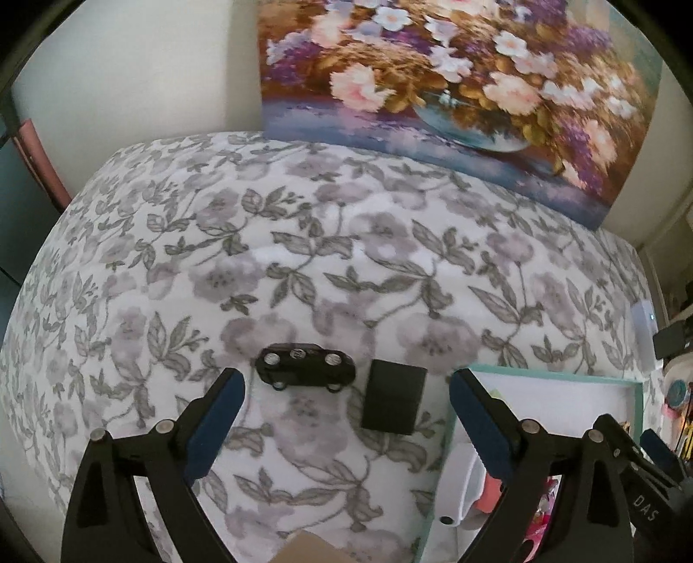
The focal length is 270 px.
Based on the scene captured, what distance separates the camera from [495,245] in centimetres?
26.5

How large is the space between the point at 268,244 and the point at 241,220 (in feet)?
0.17

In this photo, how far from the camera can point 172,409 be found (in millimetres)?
183

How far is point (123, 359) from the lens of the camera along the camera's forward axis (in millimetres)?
198

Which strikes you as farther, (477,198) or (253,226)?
(477,198)

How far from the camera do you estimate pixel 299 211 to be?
279 mm

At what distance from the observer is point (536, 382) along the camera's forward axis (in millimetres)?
185

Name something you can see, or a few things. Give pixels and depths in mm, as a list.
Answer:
- black charger block [392, 401]: 170 mm
- tray [542, 377]: 177 mm
- flower painting [455, 87]: 232 mm
- black toy car [306, 370]: 179 mm

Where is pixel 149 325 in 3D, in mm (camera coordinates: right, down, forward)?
(-199, 29, 216)

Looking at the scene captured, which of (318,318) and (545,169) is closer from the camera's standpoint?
(318,318)

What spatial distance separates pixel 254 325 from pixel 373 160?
0.864 feet

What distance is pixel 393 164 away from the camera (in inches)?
12.78

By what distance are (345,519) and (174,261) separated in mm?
300

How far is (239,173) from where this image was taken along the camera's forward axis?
31.8 centimetres

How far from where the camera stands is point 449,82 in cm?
22.9

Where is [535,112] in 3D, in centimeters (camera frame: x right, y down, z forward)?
(24.5, -23.8, 21.3)

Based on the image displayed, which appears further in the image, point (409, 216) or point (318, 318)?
point (409, 216)

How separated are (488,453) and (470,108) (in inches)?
14.23
